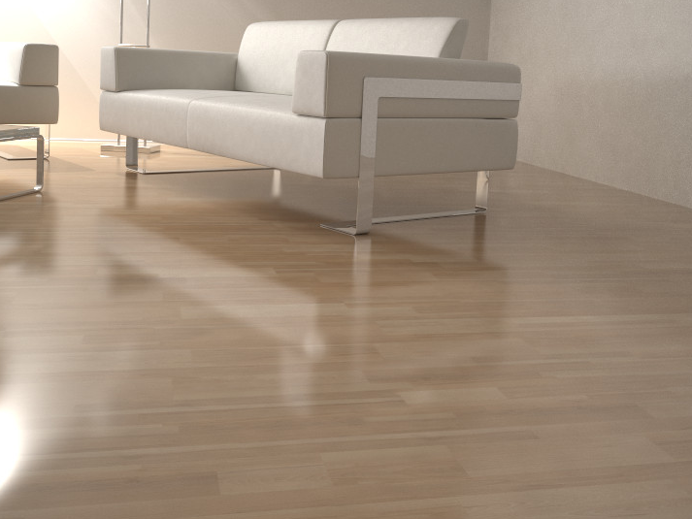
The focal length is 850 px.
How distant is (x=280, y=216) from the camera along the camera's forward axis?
118 inches

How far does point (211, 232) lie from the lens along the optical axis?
105 inches

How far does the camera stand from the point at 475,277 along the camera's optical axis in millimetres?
2234

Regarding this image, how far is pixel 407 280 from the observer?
7.13 feet

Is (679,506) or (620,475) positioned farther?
(620,475)

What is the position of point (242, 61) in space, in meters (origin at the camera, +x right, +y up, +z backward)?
(-0.51, 0.96, -4.05)

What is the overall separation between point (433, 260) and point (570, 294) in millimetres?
439

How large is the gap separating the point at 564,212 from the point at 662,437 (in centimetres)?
214

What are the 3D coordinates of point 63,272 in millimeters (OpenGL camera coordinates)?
(-687, -28, -2104)

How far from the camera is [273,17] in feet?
17.7

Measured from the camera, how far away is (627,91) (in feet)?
13.4

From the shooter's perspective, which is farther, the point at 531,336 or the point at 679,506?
the point at 531,336

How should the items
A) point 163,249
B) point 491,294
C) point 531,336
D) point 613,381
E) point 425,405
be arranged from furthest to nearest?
1. point 163,249
2. point 491,294
3. point 531,336
4. point 613,381
5. point 425,405

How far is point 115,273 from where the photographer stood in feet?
6.94

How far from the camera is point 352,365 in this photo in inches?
61.1

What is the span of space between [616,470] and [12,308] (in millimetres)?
1226

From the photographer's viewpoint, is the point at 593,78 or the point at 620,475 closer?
the point at 620,475

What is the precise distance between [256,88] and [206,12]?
1628 mm

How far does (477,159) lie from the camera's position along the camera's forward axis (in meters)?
2.99

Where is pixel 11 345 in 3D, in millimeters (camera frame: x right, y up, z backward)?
(-602, -152, -1574)

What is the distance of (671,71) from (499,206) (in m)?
1.08

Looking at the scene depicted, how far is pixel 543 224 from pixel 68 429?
7.11 feet

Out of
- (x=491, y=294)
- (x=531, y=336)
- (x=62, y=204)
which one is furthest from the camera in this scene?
(x=62, y=204)
